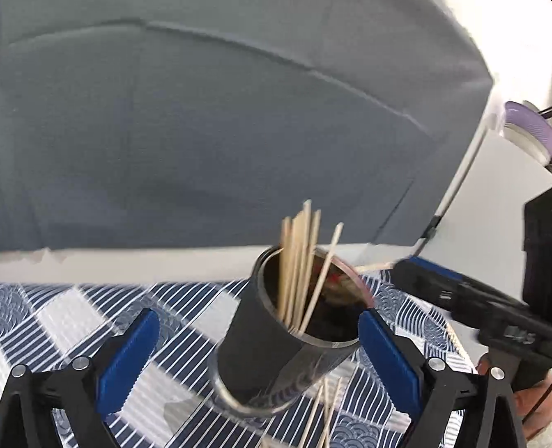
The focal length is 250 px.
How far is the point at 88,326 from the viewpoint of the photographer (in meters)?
0.217

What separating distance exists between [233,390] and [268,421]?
5.7 centimetres

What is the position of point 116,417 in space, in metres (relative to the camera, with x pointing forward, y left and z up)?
(0.152, 0.153, -0.189)

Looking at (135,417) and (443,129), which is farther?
(443,129)

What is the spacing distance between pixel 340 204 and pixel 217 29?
0.361 m

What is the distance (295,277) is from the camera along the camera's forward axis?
0.209 m

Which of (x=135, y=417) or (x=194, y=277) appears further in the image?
(x=194, y=277)

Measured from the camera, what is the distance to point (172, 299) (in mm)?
304

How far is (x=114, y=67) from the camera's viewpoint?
18.6 cm

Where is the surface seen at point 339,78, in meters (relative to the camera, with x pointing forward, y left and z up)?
(0.300, -0.090, 0.203)

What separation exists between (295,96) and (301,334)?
0.279m

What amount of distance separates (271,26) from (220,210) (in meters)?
0.267

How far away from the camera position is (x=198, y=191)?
330 millimetres

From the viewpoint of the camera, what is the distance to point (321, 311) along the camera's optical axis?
228 millimetres

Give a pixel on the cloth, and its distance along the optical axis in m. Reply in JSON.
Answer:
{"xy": [53, 334], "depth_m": 0.183}

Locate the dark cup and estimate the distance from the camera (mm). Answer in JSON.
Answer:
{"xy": [291, 343], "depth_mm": 150}

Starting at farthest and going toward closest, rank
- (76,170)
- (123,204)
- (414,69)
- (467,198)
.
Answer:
(467,198) → (414,69) → (123,204) → (76,170)

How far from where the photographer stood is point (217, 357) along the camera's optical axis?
0.814 ft

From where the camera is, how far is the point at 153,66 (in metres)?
0.207
